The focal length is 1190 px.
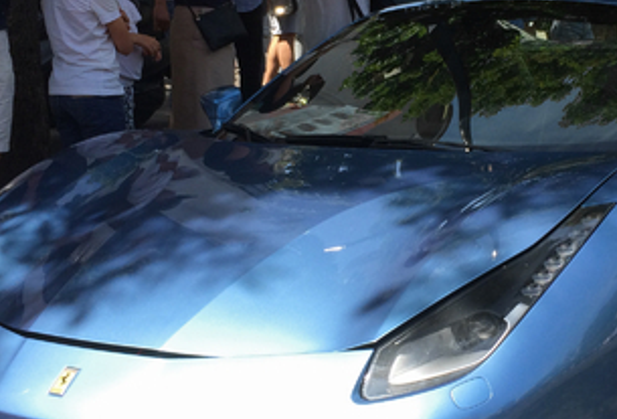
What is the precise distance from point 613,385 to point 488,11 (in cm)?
194

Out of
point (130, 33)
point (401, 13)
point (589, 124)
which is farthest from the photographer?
point (130, 33)

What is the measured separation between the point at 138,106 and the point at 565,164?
4.76 metres

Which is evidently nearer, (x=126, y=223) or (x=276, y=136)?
(x=126, y=223)

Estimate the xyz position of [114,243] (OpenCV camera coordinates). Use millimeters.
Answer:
(-465, 83, 2899)

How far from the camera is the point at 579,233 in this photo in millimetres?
2635

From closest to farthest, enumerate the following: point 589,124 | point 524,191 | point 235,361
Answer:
point 235,361 < point 524,191 < point 589,124

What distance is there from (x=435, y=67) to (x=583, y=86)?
483mm

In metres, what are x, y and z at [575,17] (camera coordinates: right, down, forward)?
(0.90, -0.65, 3.95)

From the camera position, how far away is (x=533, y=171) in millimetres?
3049

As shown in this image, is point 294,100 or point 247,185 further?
point 294,100

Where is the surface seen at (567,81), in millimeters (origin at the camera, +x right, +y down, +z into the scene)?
(800, -394, 3615)

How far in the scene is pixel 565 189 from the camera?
9.34ft

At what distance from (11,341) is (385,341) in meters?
0.85

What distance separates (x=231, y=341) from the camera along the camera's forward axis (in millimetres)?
2419

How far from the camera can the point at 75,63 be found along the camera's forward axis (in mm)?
4961

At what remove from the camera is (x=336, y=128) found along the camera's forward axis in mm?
3638

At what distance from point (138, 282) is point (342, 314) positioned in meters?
0.51

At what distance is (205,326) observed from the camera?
2.47 meters

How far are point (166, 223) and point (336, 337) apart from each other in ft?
2.40

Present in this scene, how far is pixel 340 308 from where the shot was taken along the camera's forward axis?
247 centimetres

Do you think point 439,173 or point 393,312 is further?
point 439,173

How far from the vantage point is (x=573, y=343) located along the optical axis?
2403 millimetres
